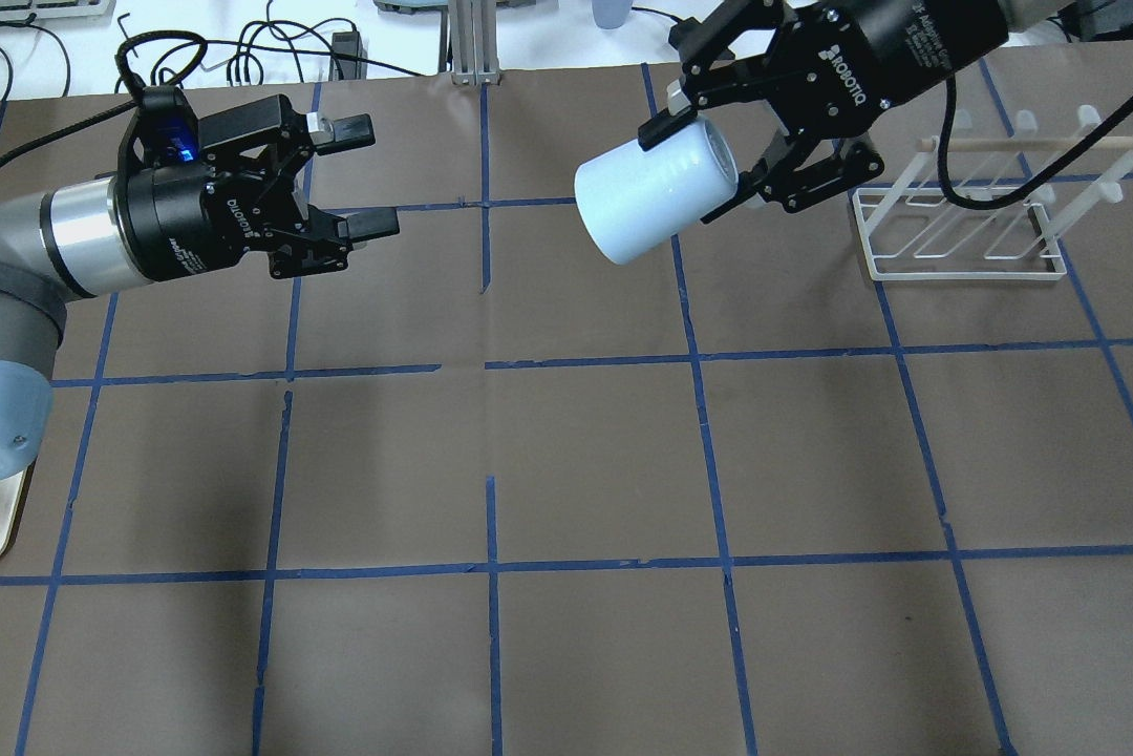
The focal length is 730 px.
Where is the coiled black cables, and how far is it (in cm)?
(336, 40), 121.3 cm
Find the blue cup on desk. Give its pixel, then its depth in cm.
(607, 14), 117.7 cm
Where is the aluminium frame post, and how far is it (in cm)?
(473, 23), 97.1 cm
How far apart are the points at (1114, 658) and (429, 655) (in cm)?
67.4
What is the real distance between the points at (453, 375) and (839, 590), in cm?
47.6
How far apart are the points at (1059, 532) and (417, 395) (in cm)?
70.4
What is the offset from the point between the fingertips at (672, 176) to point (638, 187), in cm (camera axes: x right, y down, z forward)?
-2.8, 1.3, -2.4
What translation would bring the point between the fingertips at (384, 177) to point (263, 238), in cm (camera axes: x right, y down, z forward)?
-8.4, 4.2, 0.1
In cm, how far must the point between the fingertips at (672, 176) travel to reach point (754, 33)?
10.1
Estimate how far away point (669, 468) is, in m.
0.820
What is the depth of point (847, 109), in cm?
41.8
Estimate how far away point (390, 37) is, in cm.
123.1
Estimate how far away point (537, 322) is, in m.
0.905
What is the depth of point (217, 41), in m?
1.252
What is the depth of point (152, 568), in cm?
80.2
